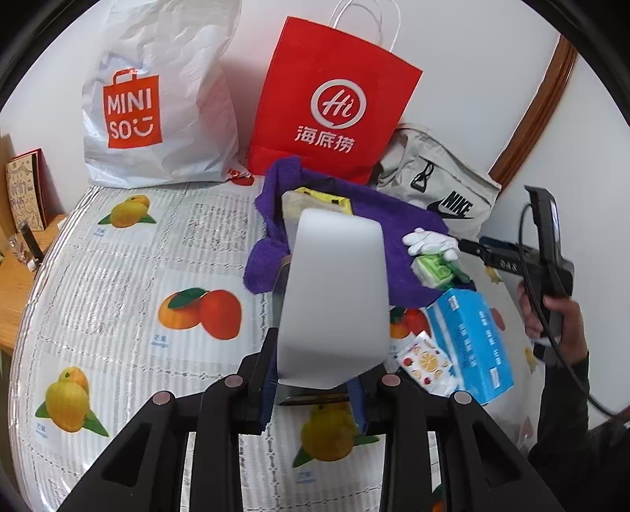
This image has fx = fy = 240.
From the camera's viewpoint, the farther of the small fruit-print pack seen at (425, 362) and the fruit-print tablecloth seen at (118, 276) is the small fruit-print pack.
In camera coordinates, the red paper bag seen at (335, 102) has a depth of two hundred ninety-three millimetres.
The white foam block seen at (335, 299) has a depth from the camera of sixty-four millimetres.
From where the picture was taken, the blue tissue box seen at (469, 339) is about two hundred thirty-seven millimetres away.
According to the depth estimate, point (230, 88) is three hundred twenty-two millimetres from the camera.
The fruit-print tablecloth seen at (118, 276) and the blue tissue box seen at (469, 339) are four hundred two millimetres apart.
